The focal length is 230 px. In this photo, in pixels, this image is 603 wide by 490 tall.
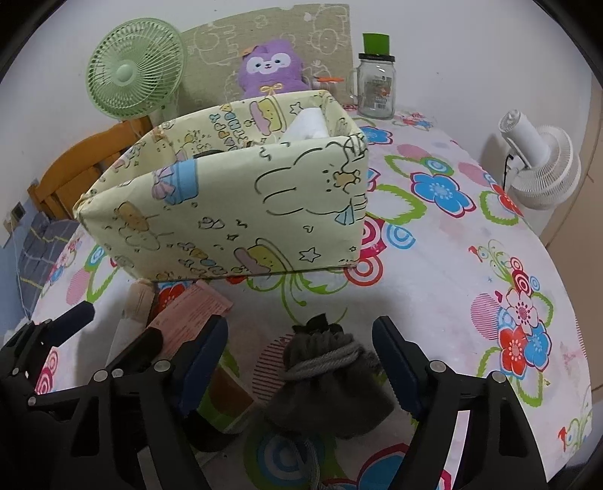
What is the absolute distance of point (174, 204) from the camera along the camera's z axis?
0.108m

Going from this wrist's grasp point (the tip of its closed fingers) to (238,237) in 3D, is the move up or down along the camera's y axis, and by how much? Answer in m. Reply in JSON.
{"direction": "up", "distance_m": 0.049}

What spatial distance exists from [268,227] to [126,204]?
0.281ft

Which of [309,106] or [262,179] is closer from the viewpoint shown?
[262,179]

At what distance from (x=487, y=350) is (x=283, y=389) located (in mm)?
138

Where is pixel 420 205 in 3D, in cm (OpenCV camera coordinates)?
(12.0, -5.2, 20.6)

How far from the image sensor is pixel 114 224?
113mm

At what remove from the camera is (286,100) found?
194 mm

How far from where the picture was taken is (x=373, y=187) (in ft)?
0.755

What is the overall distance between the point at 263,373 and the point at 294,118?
0.228 meters

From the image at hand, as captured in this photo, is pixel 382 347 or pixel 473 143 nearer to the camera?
pixel 382 347

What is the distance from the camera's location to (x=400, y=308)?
5.66 inches

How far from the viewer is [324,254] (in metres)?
0.149

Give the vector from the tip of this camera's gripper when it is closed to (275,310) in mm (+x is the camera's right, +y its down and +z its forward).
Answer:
(-18, -1, 25)

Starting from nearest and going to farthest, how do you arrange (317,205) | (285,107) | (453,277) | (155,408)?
(155,408), (317,205), (453,277), (285,107)

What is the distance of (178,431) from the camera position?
43mm

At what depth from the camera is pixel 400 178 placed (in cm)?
23.9

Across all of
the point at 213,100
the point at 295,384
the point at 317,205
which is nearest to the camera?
the point at 295,384

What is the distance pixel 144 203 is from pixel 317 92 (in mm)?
192

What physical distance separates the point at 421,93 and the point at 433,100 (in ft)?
0.142

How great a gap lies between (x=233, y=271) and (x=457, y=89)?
70.6 centimetres

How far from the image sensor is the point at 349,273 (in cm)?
16.7

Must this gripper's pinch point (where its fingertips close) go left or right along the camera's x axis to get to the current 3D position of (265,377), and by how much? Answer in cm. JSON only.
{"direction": "left", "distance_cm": 2.2}

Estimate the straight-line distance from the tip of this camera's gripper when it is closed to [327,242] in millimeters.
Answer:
50

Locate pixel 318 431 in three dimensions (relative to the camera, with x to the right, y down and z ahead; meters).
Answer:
(0.008, 0.073, 0.077)

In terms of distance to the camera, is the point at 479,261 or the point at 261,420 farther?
the point at 479,261

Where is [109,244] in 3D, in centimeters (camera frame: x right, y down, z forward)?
(-13.9, -1.0, 12.7)
